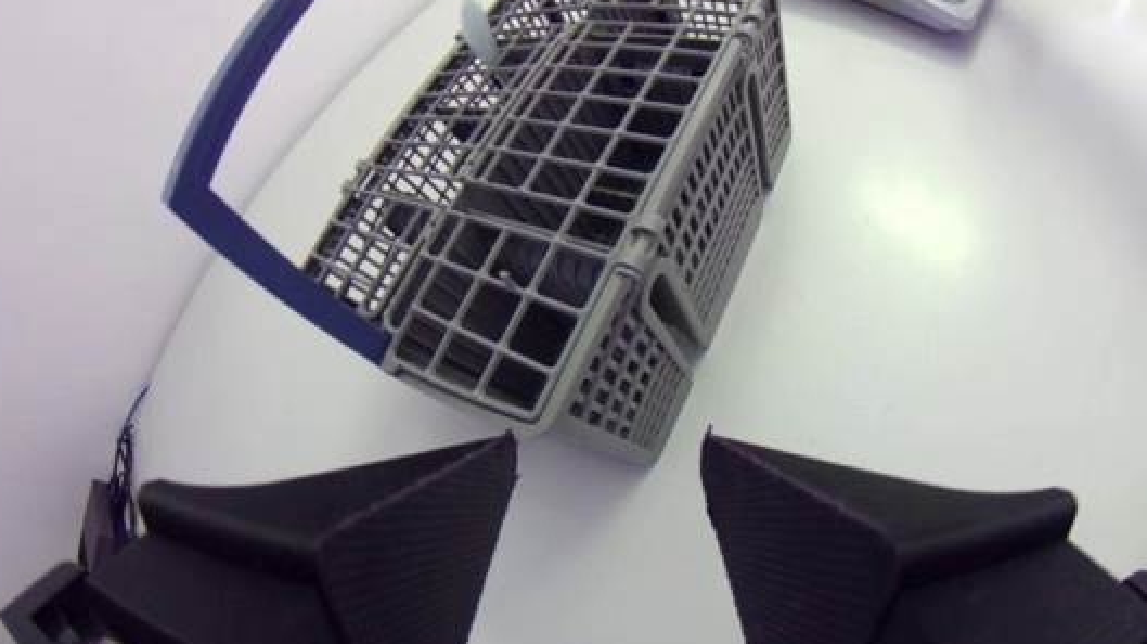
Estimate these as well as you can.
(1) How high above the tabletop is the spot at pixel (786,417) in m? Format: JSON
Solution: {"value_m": 0.000}
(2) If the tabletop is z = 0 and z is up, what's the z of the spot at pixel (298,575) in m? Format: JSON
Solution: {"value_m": 0.196}
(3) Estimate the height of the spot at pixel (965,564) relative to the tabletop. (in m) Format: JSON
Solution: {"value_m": 0.173}
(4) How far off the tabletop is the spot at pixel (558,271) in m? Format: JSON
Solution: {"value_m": 0.115}
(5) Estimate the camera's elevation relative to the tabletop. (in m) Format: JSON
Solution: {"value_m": 0.228}
